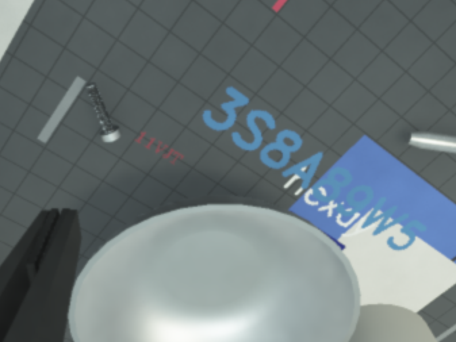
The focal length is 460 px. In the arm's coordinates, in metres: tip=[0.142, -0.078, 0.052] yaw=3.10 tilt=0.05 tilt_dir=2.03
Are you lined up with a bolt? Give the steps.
Bolt: at (103, 115)
Where the gripper would land: (99, 111)
Gap right in the picture ≈ 0.001 m
Gap up in the picture ≈ -0.002 m
Picture right, in the arm's axes = (cos(yaw), sin(yaw)) = (cos(3.10), sin(3.10)) = (-0.999, 0.042)
Picture up, in the arm's axes = (-sin(yaw), cos(yaw)) = (-0.042, -0.999)
Move = gap right × picture right + gap up × picture up = 0.001 × (-0.999, 0.042) + (-0.002) × (-0.042, -0.999) = (-0.001, 0.002) m
Goal = tip + move = (0.142, -0.078) + (-0.001, 0.002) = (0.141, -0.076) m
Length of the move = √((-0.001)² + 0.002²) = 0.002 m
Lined up (within 0.02 m)? 0.002 < 0.02, so yes
